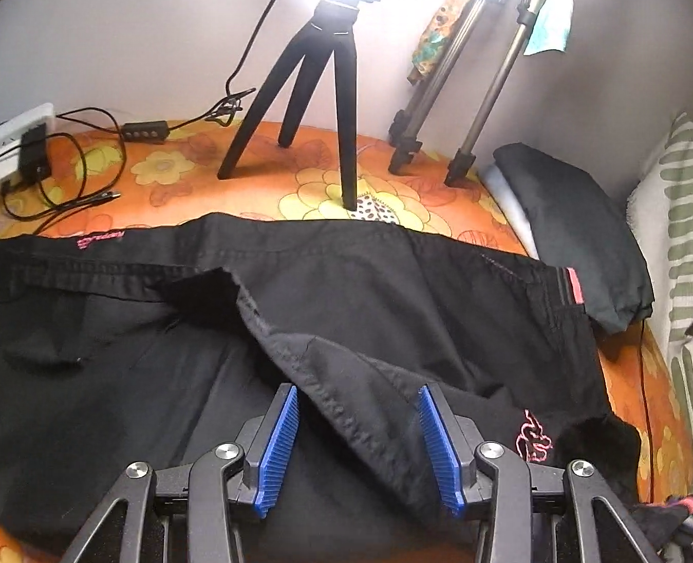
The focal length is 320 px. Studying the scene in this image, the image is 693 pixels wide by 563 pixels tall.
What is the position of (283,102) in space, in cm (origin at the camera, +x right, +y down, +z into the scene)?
(-7.9, -22.3, 34.4)

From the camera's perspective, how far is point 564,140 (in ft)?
1.323

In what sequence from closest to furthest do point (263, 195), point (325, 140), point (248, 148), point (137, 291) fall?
point (137, 291), point (263, 195), point (248, 148), point (325, 140)

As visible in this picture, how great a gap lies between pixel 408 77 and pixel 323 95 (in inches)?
4.16

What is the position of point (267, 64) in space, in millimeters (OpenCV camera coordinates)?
(-93, -254, 299)

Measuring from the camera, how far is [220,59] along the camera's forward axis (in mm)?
279

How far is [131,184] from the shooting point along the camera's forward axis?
23.1 centimetres

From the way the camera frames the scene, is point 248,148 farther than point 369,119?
No

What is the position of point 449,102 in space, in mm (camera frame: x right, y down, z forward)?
(134, -243, 362)

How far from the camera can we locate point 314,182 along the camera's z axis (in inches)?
11.62

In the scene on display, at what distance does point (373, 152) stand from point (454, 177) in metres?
0.112

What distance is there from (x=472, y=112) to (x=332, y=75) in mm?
198

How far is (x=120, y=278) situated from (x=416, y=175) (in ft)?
1.094

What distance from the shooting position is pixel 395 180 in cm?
34.5

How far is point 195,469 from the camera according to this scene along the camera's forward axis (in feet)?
0.200

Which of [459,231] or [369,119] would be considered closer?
[459,231]

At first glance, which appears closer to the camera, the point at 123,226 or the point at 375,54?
the point at 123,226

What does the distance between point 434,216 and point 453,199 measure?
0.063 m

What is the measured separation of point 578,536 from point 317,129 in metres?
0.428

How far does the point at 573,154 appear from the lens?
1.391 ft

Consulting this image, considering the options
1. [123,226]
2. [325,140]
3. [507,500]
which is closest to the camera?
[507,500]

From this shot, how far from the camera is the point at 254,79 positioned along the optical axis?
0.311 m

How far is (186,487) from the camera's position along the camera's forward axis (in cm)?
5.8
